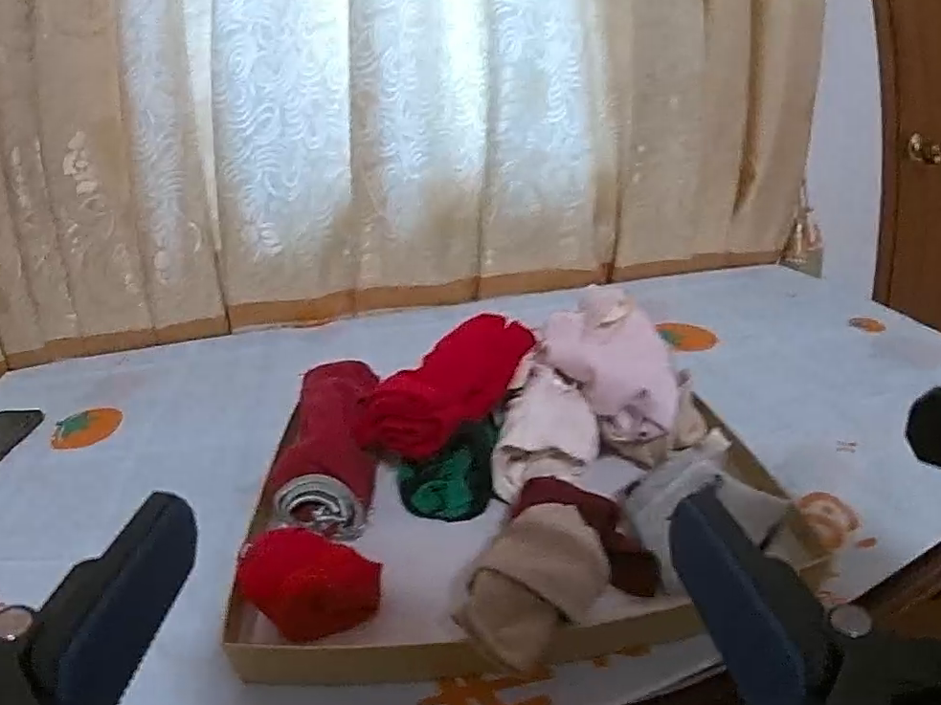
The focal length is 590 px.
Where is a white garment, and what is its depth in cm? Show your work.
Location: (550, 436)
Edges: (502, 426), (596, 456)
Apparent size = sqrt((596 - 502)**2 + (456 - 426)**2) = 99 px
Actual size ~ 6.0 cm
Depth = focal length * actual size / apparent size = 590 * 6.0 / 99 = 35.8 cm
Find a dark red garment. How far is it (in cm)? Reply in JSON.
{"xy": [636, 570], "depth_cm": 26.7}
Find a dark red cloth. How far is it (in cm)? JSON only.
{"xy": [301, 579], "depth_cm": 24.9}
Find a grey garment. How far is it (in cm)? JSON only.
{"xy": [683, 474], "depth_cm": 29.3}
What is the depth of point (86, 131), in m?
0.55
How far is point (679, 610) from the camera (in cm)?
22.1
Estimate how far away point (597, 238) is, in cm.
73.1
